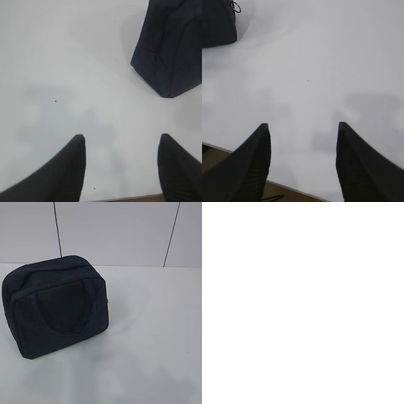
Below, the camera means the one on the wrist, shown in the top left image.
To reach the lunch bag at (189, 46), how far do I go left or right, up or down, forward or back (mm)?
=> right by 113 mm; up by 26 mm; forward by 248 mm
